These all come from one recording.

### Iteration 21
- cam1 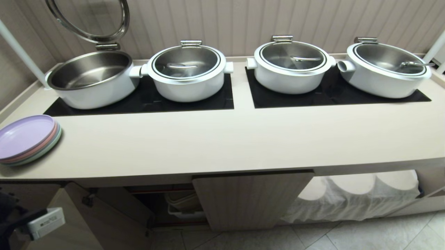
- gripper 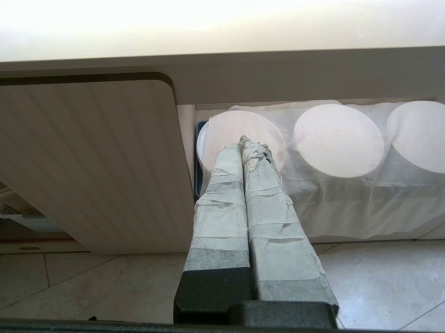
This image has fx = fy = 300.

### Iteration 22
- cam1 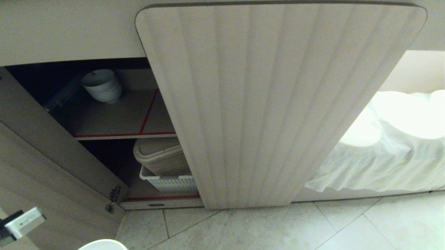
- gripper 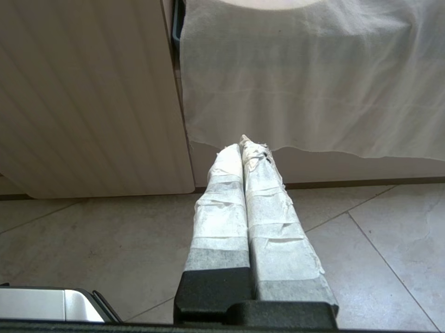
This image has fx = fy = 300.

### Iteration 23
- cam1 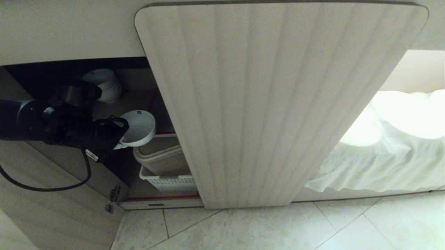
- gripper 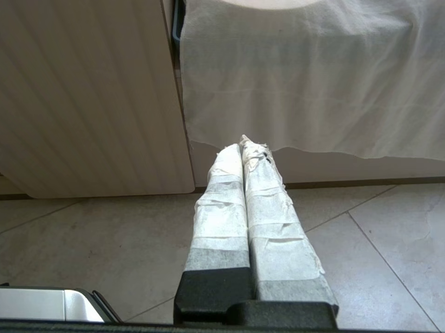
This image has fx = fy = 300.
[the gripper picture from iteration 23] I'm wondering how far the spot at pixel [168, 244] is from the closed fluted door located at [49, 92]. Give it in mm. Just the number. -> 422
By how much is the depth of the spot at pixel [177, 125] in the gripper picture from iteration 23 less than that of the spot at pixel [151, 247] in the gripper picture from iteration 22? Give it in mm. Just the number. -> 191
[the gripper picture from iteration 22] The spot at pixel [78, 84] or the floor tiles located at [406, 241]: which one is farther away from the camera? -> floor tiles located at [406, 241]
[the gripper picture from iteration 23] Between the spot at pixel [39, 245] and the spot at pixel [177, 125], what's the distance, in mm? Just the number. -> 495
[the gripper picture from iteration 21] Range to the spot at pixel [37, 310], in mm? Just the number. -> 1033
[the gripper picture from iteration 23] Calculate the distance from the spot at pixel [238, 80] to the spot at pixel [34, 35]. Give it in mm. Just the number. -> 272
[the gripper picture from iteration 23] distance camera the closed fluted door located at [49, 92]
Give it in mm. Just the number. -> 437
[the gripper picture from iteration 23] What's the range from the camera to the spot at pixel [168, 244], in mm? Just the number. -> 705
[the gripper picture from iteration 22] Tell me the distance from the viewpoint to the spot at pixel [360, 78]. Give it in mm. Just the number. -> 446
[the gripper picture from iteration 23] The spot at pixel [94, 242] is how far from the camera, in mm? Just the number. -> 711
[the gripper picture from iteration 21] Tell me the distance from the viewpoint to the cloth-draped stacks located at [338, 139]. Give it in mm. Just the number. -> 822
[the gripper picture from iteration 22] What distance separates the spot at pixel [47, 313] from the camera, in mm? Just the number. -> 408
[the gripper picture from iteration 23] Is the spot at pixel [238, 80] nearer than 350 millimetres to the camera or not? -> No.
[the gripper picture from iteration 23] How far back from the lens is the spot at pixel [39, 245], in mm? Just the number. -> 708
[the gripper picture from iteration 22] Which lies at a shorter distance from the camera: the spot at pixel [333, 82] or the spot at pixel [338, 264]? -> spot at pixel [333, 82]
